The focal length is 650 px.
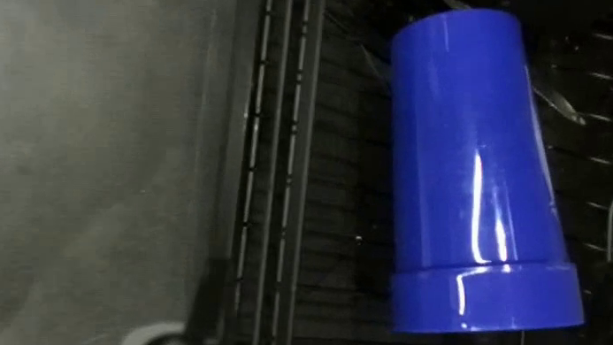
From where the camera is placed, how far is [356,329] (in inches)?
13.99

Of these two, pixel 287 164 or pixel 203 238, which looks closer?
pixel 287 164

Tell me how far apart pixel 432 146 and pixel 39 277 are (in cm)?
19.6

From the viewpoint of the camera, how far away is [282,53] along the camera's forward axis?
33.4 cm

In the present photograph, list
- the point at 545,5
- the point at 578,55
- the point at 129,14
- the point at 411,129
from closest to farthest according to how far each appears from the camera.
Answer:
the point at 411,129
the point at 129,14
the point at 545,5
the point at 578,55

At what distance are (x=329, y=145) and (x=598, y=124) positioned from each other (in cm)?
21.0

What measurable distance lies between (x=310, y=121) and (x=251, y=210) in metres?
0.054

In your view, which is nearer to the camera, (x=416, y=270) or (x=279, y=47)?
(x=416, y=270)

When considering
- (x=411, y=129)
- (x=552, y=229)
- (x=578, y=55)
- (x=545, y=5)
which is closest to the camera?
(x=552, y=229)

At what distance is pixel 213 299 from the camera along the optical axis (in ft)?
0.445

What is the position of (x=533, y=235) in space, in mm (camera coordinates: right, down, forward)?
(98, 28, 281)

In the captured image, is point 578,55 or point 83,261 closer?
point 83,261

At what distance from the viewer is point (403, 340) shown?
0.370 metres

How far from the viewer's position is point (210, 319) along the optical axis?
126mm

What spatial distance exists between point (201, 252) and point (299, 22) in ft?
0.434

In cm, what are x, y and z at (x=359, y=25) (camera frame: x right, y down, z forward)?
(2.9, -8.2, 36.8)

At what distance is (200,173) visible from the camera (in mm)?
353

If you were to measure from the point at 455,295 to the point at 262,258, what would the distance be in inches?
3.91

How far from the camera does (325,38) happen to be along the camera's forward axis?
35.8 centimetres

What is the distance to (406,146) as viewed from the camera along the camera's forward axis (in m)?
0.315

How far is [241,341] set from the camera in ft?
1.041

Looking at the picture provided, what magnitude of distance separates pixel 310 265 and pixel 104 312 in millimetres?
109

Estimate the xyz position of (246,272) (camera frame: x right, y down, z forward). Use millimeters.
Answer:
(-31, 51, 327)
